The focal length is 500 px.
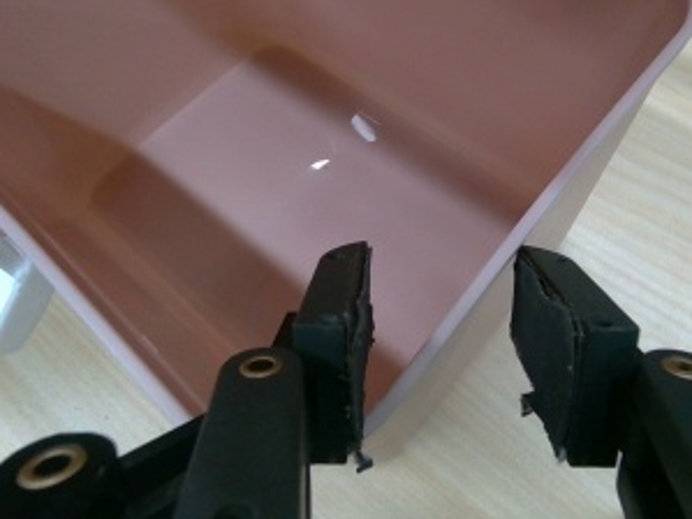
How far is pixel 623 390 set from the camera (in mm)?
70

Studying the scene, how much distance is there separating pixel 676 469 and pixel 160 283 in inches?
8.97

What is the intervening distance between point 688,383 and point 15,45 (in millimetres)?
256

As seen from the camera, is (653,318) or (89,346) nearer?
(653,318)

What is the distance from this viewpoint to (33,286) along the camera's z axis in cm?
23.8

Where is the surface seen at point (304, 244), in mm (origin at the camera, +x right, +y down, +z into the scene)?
(-19, -7, 239)

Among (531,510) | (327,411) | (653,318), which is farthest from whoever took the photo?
(653,318)

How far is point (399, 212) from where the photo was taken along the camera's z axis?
237mm

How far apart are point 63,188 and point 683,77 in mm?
328

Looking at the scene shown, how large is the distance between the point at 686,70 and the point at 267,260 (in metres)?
0.245

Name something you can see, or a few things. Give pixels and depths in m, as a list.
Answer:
- pink box [255,126]: 0.272 m

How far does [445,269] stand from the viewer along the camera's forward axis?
22.2 centimetres

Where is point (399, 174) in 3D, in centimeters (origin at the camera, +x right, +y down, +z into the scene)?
(2.7, -4.1, 24.5)

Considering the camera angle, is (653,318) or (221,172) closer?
(653,318)

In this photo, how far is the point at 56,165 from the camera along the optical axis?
0.255 metres

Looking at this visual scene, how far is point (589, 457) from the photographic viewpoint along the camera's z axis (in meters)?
0.075

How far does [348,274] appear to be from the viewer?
0.294 feet

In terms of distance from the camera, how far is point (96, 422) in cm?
22.5
